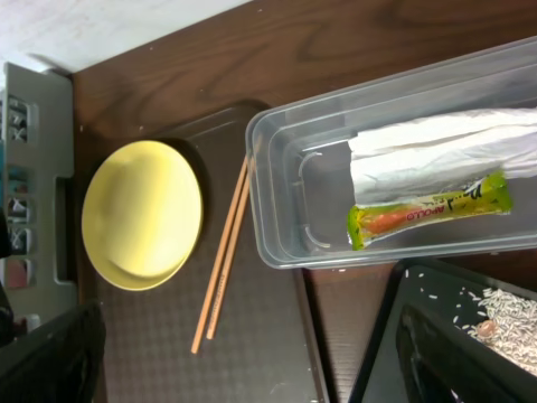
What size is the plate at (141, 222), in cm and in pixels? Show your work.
Physical size: about 18.8 cm
Opposite edges: (142, 141), (142, 289)
Apparent size = 289 - 141 = 148 px
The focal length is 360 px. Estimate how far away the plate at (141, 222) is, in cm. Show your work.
Distance = focal length * physical size / apparent size = 360 * 18.8 / 148 = 45.7 cm
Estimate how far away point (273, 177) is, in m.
0.332
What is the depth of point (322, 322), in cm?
36.4
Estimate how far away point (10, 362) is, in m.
0.062
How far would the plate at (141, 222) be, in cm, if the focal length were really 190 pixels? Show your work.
Distance = focal length * physical size / apparent size = 190 * 18.8 / 148 = 24.1 cm
